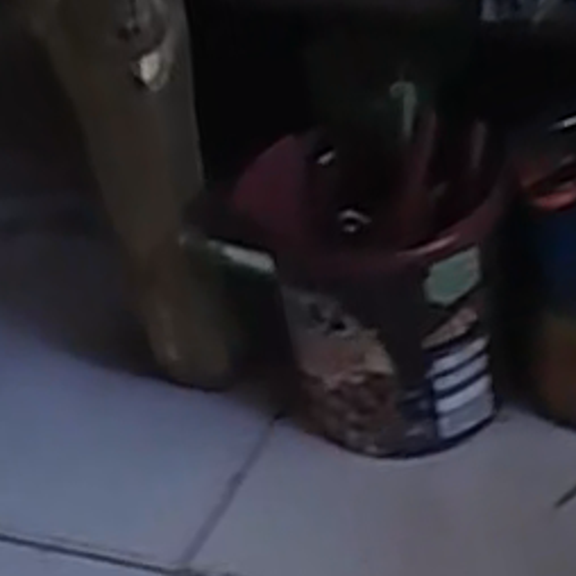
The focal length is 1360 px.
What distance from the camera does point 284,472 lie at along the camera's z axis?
82.0 cm

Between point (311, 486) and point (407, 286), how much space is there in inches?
5.65

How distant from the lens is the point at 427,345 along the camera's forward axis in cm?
77.0

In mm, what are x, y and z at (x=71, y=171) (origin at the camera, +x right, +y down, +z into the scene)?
(-159, -86, 1028)

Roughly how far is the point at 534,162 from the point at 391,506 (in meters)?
0.24

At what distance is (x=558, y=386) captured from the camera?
792 millimetres

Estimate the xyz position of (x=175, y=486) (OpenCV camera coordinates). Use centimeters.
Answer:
(-6.6, 11.8, 81.6)

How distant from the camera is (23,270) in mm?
1107

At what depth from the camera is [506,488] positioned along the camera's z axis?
31.07 inches

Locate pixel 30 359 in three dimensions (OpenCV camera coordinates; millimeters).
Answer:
(-166, 47, 901)

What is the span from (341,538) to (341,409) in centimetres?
8.4

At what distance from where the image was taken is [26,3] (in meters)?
0.72

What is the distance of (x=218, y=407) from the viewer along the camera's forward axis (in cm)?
86.8

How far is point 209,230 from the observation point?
0.82 m

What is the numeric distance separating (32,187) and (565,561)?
52.1 centimetres

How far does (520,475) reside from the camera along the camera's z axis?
79.4cm

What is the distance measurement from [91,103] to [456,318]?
0.764 feet

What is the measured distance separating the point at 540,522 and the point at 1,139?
1.581ft
